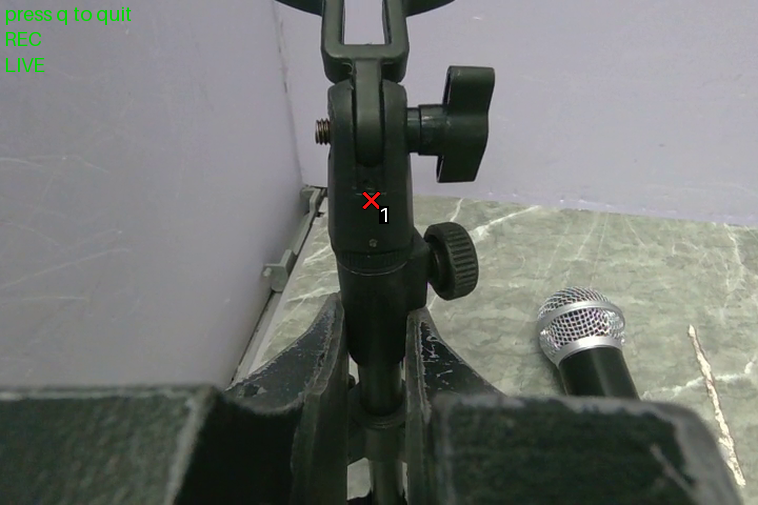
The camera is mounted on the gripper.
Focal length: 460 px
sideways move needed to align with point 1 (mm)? Left 2mm
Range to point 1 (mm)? 113mm
